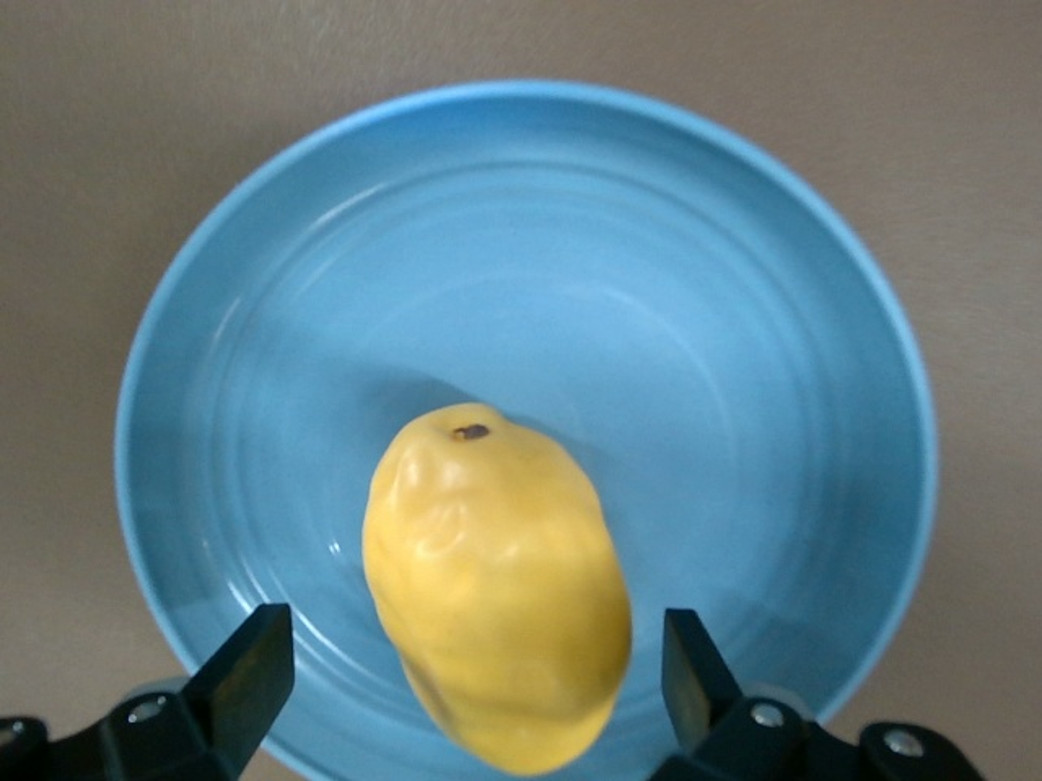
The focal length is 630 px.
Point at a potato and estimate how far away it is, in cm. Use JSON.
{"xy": [495, 586], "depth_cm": 12.3}
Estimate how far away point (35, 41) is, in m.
0.15
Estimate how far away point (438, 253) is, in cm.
15.4
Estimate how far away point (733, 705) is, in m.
0.11
